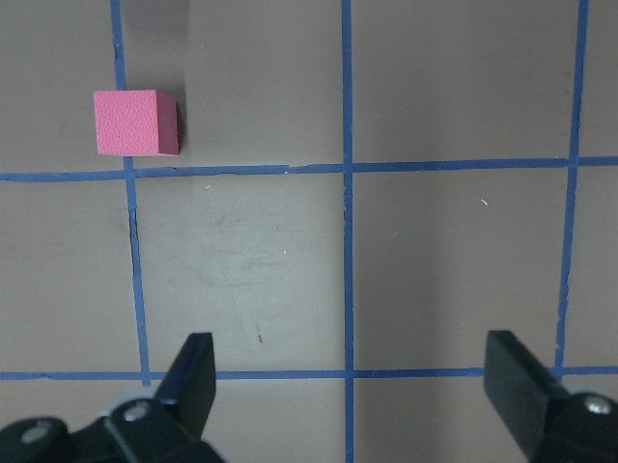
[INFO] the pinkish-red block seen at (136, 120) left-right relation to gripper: Left
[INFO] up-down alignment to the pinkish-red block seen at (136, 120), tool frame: Up: 8.6cm
